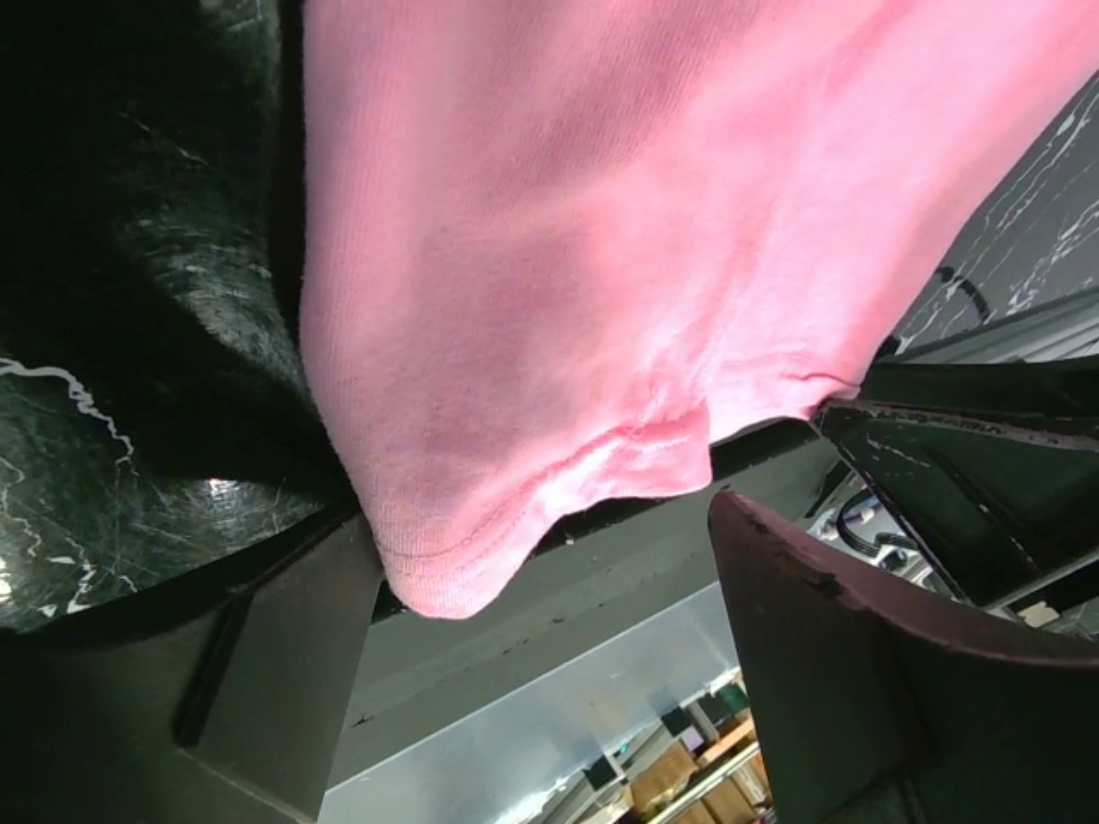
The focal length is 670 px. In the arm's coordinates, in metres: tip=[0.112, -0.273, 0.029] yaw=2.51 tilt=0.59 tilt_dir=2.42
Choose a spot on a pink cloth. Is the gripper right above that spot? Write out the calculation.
Pink cloth: pixel (620, 230)
Going straight down, the gripper lands at: (535, 494)
Offset right in the picture ≈ 0.024 m
Offset up in the picture ≈ 0.056 m
Picture right, in the arm's axes = (cos(yaw), sin(yaw)) = (cos(2.51), sin(2.51)) = (-0.807, 0.590)
Picture up, in the arm's axes = (-sin(yaw), cos(yaw)) = (-0.590, -0.807)
Move = offset right × picture right + offset up × picture up = 0.024 × (-0.807, 0.590) + 0.056 × (-0.590, -0.807) = (-0.052, -0.031) m
Target = tip + move = (0.112, -0.273) + (-0.052, -0.031) = (0.060, -0.304) m
Distance to move = √((-0.052)² + (-0.031)²) = 0.061 m
Lined up (within 0.02 m)? 0.061 ≥ 0.02, so no
